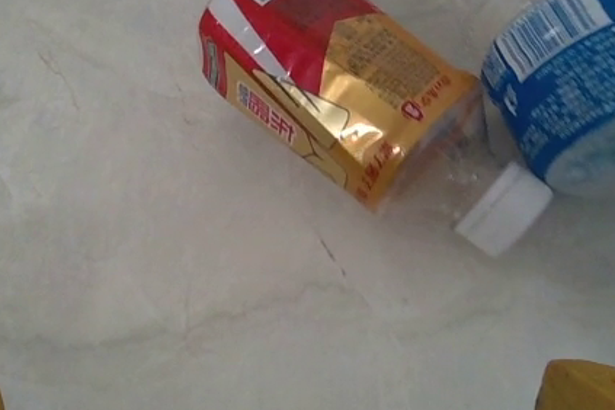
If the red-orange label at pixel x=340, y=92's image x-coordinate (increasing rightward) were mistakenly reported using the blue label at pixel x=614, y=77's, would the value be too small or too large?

Too large

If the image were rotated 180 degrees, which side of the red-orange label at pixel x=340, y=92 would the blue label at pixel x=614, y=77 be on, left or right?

Left

